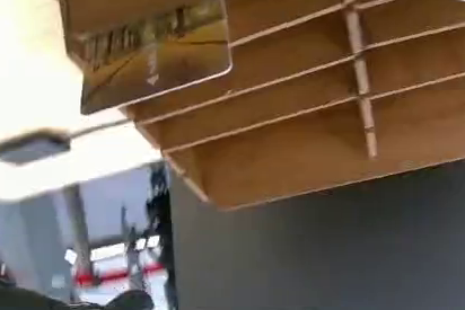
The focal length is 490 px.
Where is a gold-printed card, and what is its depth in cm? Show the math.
Pixel: (156, 53)
Edges: (82, 74), (228, 33)
Size in pixels = sqrt((228 - 82)^2 + (74 - 33)^2) = 152 px
Actual size ≈ 5.5 cm
Distance = focal length * actual size / size in pixels = 490 * 5.5 / 152 = 17.7 cm
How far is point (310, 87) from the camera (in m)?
0.228
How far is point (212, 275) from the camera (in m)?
0.357
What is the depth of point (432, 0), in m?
0.189
